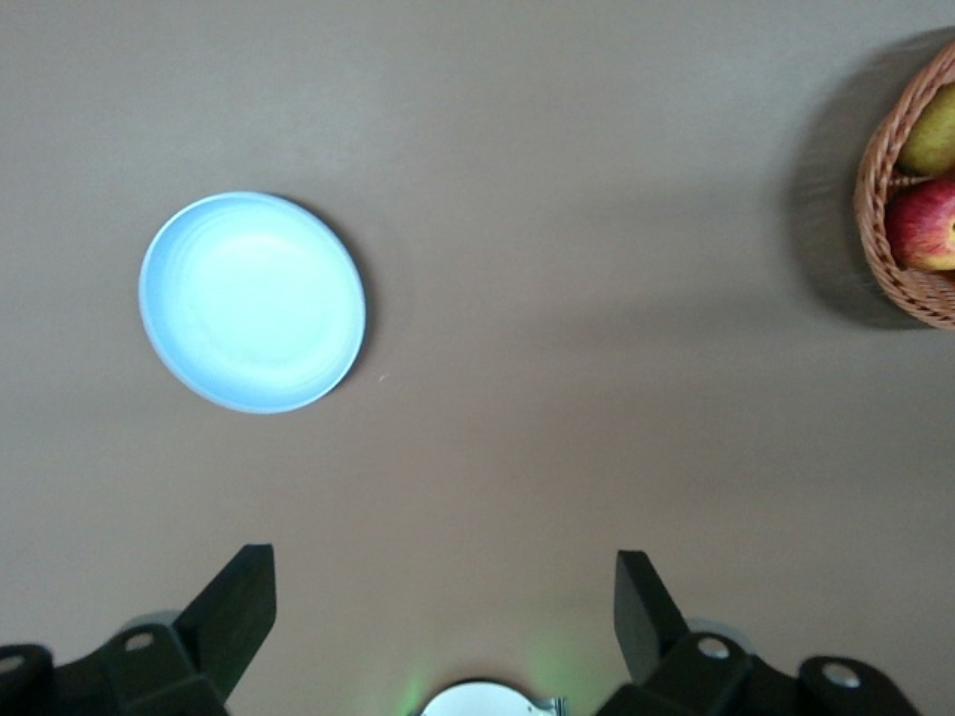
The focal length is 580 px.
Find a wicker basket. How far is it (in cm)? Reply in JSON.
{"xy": [922, 294], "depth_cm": 48.2}
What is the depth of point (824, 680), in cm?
9.5
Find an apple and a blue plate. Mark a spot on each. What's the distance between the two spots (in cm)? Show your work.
Apple: at (919, 215), depth ~ 44.3 cm
Blue plate: at (249, 287), depth ~ 52.7 cm
Difference across the image ~ 55.2 cm
Depth difference = 52.7 - 44.3 = 8.4 cm
Distance = sqrt(difference across the image**2 + depth difference**2) = sqrt(55.2**2 + 8.4**2) = 55.8 cm
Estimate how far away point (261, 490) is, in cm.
60.0
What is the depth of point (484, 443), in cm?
58.1
